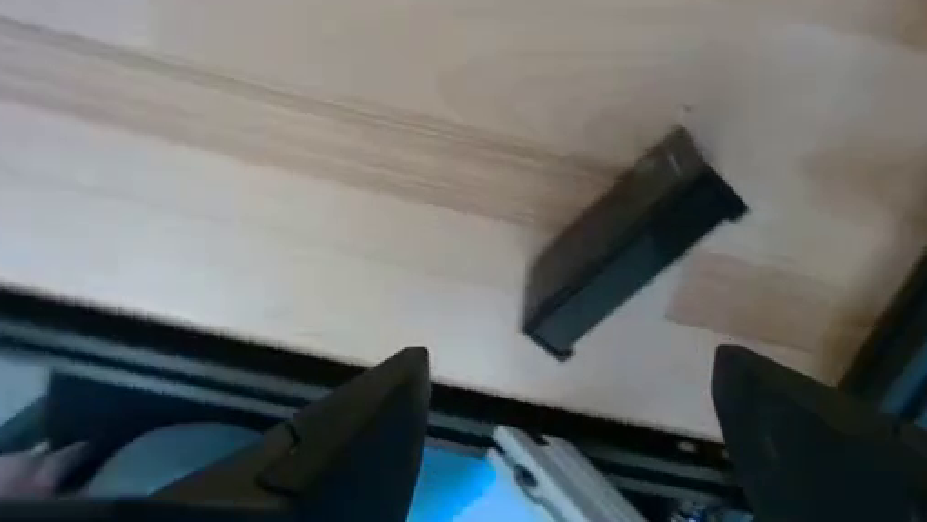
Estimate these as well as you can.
- What's the straight-line gap from fingertip to the small dark block at (635, 244), in centimeters? A rough figure will do. Number only.
= 4
